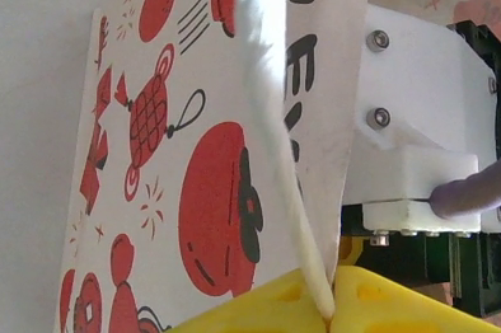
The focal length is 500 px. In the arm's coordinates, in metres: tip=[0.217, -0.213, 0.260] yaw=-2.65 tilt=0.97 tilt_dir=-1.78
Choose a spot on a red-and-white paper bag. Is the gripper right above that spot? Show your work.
Red-and-white paper bag: pixel (169, 187)
Going straight down, the gripper lands at: (23, 253)
Gap right in the picture ≈ 0.011 m
Gap up in the picture ≈ 0.027 m
Picture right, in the arm's axes = (cos(yaw), sin(yaw)) = (cos(-2.65), sin(-2.65)) = (-0.882, -0.472)
Picture up, in the arm's axes = (-sin(yaw), cos(yaw)) = (0.472, -0.882)
Move = gap right * picture right + gap up * picture up = 0.011 * (-0.882, -0.472) + 0.027 * (0.472, -0.882) = (0.003, -0.029) m
New position = tip + move = (0.217, -0.213) + (0.003, -0.029) = (0.220, -0.242) m
Distance to move = sqrt(0.003^2 + (-0.029)^2) = 0.029 m
Lined up (within 0.02 m)? 0.029 >= 0.02, so no
